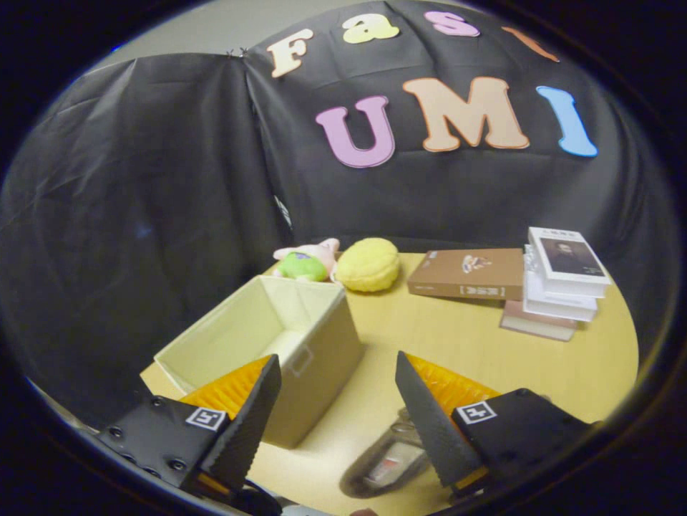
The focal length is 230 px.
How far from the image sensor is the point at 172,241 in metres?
0.638

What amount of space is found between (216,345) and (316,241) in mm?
833

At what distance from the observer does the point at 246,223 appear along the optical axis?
0.903 meters

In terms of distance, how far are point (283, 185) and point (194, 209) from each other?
429mm

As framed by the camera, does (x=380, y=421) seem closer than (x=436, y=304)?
Yes

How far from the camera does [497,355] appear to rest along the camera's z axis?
0.318m

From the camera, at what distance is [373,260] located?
0.567 meters

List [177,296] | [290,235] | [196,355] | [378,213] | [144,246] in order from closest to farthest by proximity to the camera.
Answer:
[196,355]
[144,246]
[177,296]
[378,213]
[290,235]

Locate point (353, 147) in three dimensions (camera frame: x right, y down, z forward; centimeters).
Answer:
(4.2, -48.9, 81.8)

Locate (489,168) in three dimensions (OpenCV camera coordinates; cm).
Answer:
(48.2, -34.2, 61.3)

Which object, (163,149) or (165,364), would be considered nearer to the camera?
(165,364)

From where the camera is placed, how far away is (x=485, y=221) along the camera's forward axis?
2.341ft

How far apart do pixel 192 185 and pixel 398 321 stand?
2.717ft

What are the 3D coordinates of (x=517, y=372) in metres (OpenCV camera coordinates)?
(0.296, 0.216, 0.268)

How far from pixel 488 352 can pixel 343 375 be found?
26.4cm

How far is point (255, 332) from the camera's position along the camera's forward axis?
17.58 inches

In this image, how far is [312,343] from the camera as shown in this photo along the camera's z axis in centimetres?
27.3

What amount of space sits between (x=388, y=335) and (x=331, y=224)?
2.351ft

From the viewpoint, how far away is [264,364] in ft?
0.405

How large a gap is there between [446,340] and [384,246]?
0.319 m

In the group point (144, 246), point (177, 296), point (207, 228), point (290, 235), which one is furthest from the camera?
point (290, 235)

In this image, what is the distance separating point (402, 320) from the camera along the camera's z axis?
1.548 ft

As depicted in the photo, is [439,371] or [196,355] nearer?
[439,371]
